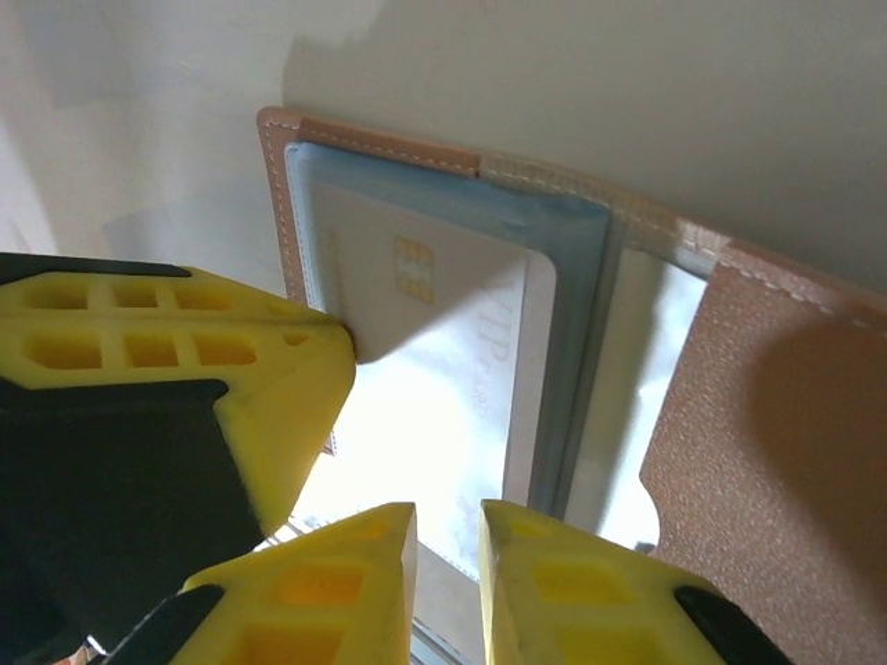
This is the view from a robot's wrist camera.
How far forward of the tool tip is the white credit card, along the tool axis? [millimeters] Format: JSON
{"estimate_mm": 18}
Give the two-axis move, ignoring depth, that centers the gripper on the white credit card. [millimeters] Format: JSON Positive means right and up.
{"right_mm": -1, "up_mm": 34}
